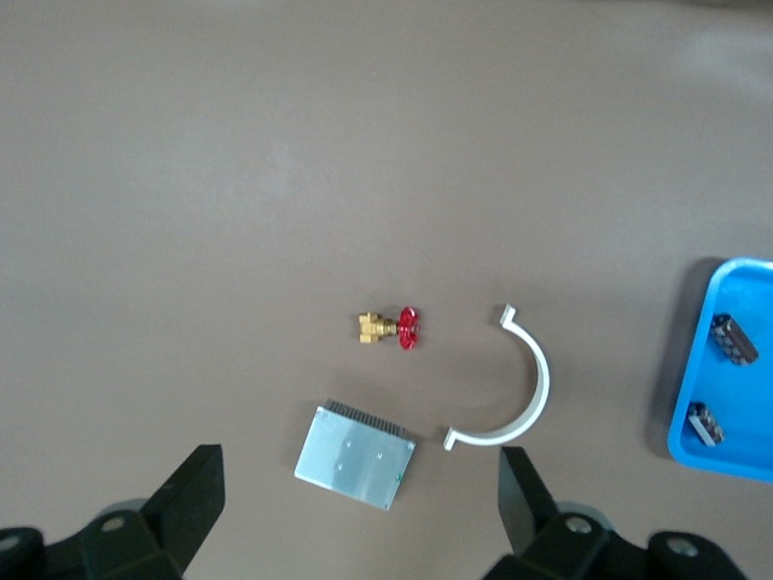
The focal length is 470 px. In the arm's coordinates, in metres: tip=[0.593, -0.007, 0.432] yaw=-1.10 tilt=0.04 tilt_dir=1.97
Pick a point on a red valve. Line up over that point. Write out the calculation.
Red valve: pixel (408, 317)
Going straight down, the gripper lands at: (397, 314)
Gap right in the image: about 0.015 m
Gap up in the image: about 0.001 m
Image right, in the arm's axes = (cos(yaw), sin(yaw)) = (cos(-1.10), sin(-1.10)) = (0.454, -0.891)
Image up, in the arm's axes = (-sin(yaw), cos(yaw)) = (0.891, 0.454)
Move = gap right * image right + gap up * image up = 0.015 * (0.454, -0.891) + 0.001 * (0.891, 0.454) = (0.008, -0.013) m
Goal = tip + move = (0.593, -0.007) + (0.008, -0.013) = (0.601, -0.020) m
Length of the move = sqrt(0.008^2 + (-0.013)^2) = 0.015 m
Lined up to begin with (within 0.02 m)? 0.015 < 0.02, so yes
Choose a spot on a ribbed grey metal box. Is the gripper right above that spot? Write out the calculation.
Ribbed grey metal box: pixel (355, 456)
Going straight down, the gripper lands at: (397, 314)
Gap right in the image: about -0.054 m
Gap up in the image: about -0.173 m
Image right, in the arm's axes = (cos(yaw), sin(yaw)) = (cos(-1.10), sin(-1.10)) = (0.454, -0.891)
Image up, in the arm's axes = (-sin(yaw), cos(yaw)) = (0.891, 0.454)
Move = gap right * image right + gap up * image up = -0.054 * (0.454, -0.891) + (-0.173) * (0.891, 0.454) = (-0.179, -0.030) m
Goal = tip + move = (0.593, -0.007) + (-0.179, -0.030) = (0.414, -0.037) m
Length of the move = sqrt((-0.179)^2 + (-0.030)^2) = 0.181 m
Lined up (within 0.02 m)? 0.181 >= 0.02, so no
